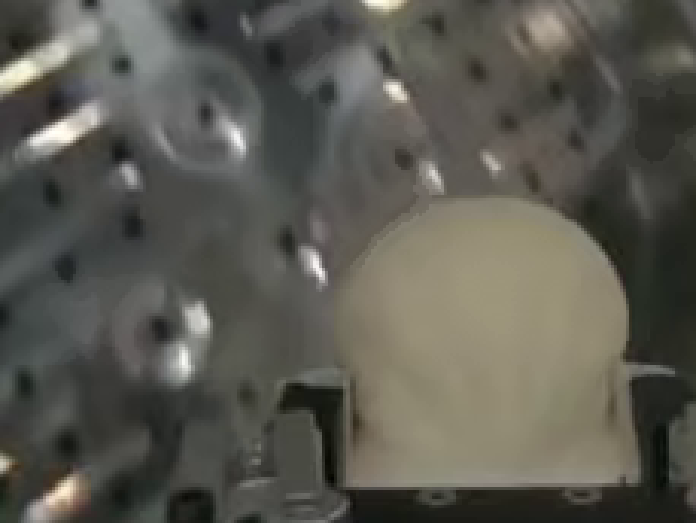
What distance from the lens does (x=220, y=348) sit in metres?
0.342

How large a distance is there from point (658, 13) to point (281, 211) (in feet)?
0.473

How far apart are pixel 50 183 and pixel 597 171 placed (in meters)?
0.190

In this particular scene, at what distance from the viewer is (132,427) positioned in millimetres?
335

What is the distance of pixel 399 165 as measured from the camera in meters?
0.355

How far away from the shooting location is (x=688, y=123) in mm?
331

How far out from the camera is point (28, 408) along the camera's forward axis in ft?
1.074

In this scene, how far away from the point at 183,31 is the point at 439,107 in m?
0.093

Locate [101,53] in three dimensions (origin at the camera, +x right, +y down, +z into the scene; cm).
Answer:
(-8.1, -6.9, 33.4)

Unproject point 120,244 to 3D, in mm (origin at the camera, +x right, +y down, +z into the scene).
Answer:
(-73, -6, 335)

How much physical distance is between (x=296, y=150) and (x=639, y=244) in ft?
0.416

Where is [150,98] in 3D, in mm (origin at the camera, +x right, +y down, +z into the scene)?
(-65, -55, 338)

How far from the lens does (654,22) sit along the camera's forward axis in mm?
324

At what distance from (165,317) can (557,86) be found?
16.3cm

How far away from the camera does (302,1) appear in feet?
1.145

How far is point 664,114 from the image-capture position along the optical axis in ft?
1.110

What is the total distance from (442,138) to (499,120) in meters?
0.023

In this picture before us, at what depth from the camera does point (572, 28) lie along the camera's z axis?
1.158 feet
